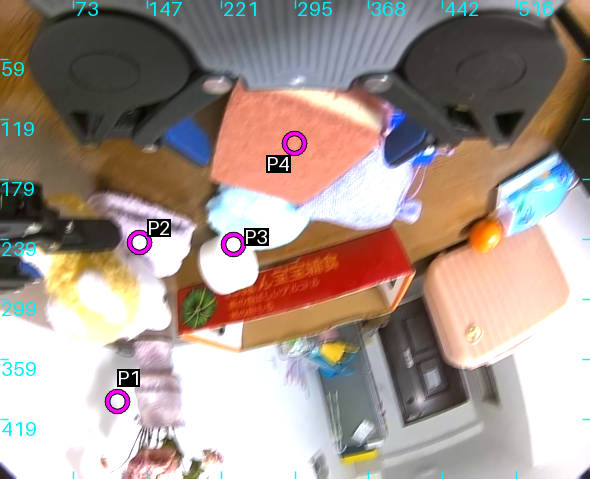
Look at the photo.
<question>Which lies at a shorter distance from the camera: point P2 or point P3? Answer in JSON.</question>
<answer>{"estimate": "point P2"}</answer>
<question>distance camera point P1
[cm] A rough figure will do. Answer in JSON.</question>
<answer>{"estimate_cm": 58}</answer>
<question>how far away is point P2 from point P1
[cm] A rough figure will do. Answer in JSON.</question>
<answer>{"estimate_cm": 75}</answer>
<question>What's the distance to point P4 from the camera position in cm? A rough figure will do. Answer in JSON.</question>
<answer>{"estimate_cm": 12}</answer>
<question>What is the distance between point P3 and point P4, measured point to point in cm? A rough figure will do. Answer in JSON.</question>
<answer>{"estimate_cm": 17}</answer>
